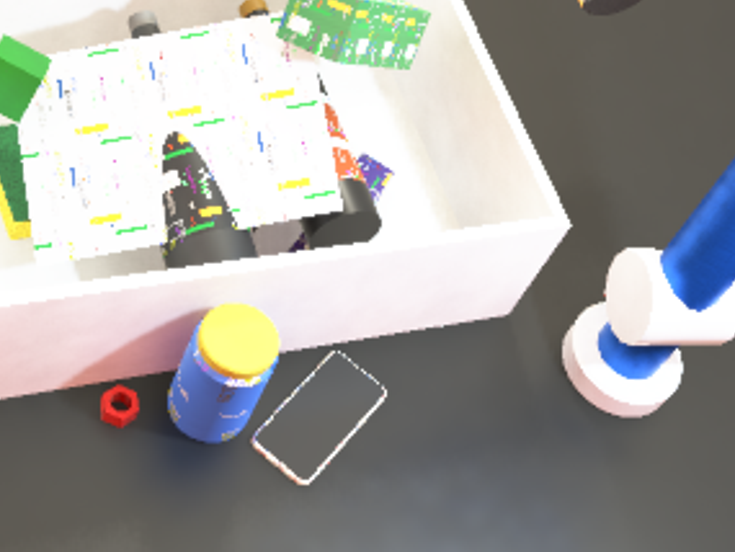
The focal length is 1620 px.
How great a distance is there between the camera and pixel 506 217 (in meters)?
1.693

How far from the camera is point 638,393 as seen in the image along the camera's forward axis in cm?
169.4

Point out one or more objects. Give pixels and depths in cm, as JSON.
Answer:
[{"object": "box", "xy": [352, 24], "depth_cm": 153.3}, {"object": "phone", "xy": [318, 419], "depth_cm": 159.1}]

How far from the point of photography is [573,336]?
171.3 centimetres

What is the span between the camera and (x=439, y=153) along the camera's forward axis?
180.4 centimetres

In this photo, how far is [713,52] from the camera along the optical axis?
2075 millimetres

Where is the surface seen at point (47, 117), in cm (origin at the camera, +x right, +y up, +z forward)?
(-31.2, 15.5, 157.2)

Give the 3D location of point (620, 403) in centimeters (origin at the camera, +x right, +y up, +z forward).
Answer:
(26.1, -13.1, 169.2)

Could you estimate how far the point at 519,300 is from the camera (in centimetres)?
175.9

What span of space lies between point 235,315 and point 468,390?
0.310 m

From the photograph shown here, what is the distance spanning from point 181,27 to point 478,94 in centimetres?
33.4

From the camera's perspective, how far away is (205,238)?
1.525 m

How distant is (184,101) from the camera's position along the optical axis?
157.3 cm
